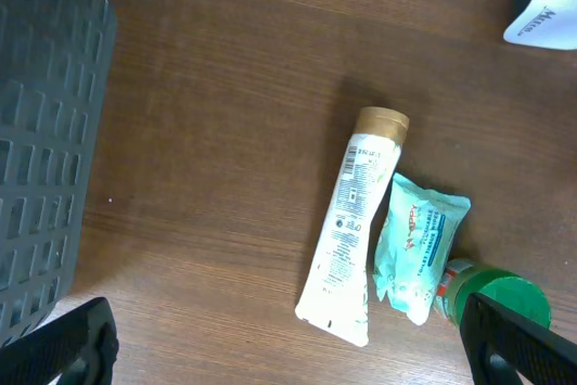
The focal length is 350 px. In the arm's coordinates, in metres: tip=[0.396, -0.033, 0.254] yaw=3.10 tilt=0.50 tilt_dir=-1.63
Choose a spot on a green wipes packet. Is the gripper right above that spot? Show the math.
Green wipes packet: at (427, 212)
Going straight down, the gripper lands at: (286, 234)
Error right in the picture ≈ 0.129 m
Error up in the picture ≈ 0.025 m
Picture right, in the arm's axes = (cos(yaw), sin(yaw)) = (cos(3.10), sin(3.10)) = (-0.999, 0.042)
Picture up, in the arm's axes = (-sin(yaw), cos(yaw)) = (-0.042, -0.999)
Move = error right × picture right + error up × picture up = 0.129 × (-0.999, 0.042) + 0.025 × (-0.042, -0.999) = (-0.130, -0.020) m
New position = tip + move = (0.396, -0.033) + (-0.130, -0.020) = (0.266, -0.053) m
Distance to move = √((-0.130)² + (-0.020)²) = 0.132 m
Lined up (within 0.02 m)? 0.132 ≥ 0.02, so no
